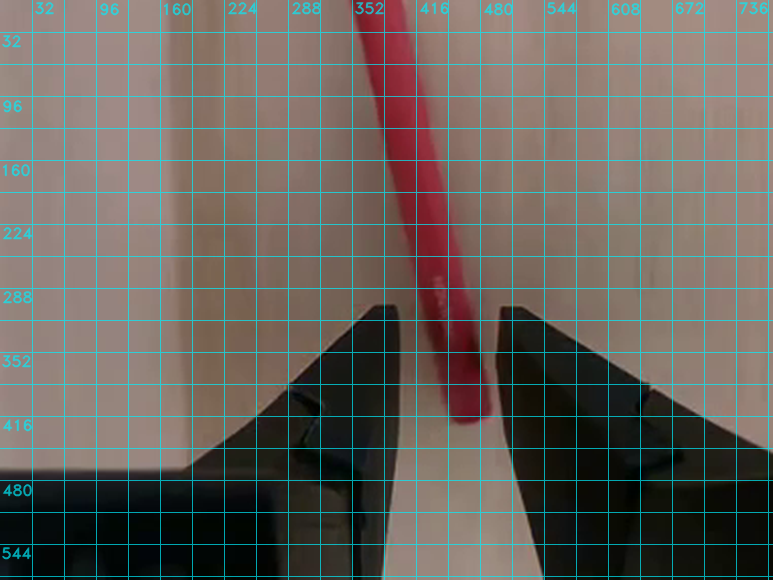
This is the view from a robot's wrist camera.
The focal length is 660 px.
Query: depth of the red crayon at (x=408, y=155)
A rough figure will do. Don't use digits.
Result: Ten centimetres
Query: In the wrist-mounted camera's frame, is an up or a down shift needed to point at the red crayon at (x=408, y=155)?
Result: Up
